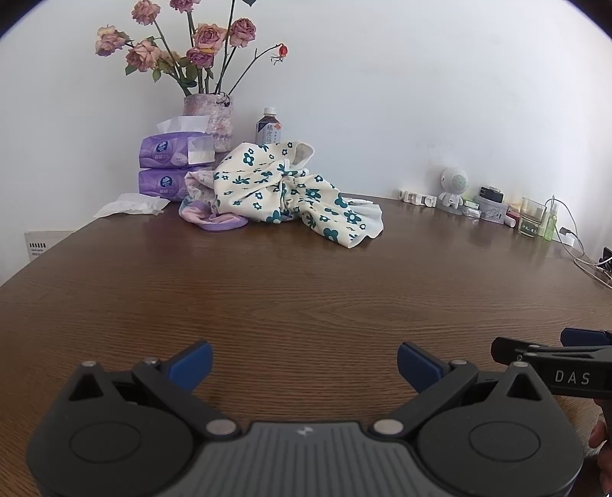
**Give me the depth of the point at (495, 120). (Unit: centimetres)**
Roughly 65 centimetres

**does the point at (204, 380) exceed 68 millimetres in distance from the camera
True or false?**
True

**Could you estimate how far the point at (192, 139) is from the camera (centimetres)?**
Roughly 45 centimetres

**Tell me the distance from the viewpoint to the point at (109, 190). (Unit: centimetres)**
Roughly 72 centimetres

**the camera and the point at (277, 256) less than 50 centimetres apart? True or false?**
True

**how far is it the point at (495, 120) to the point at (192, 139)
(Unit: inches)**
Roughly 34 inches

